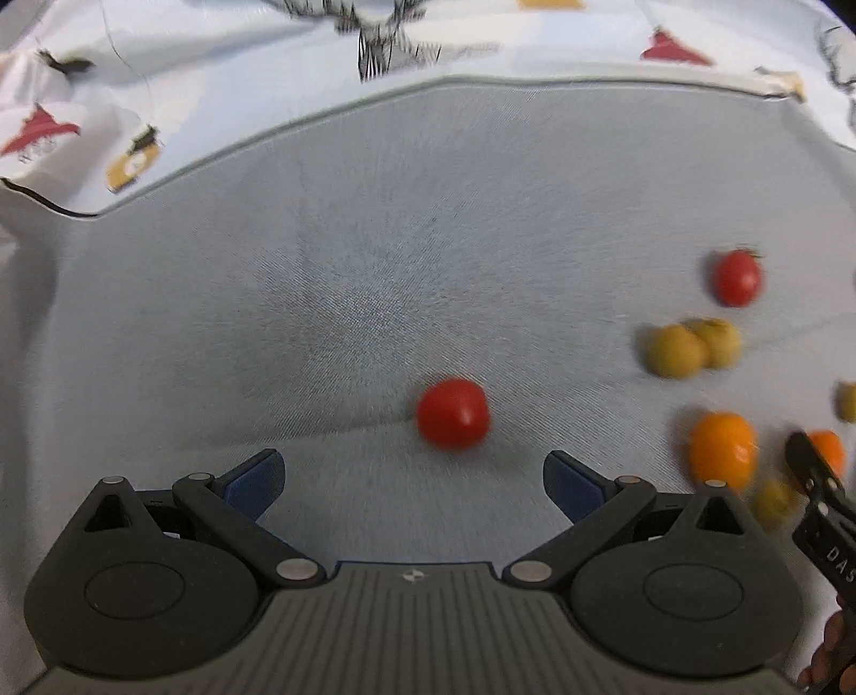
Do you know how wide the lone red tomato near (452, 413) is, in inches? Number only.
1.2
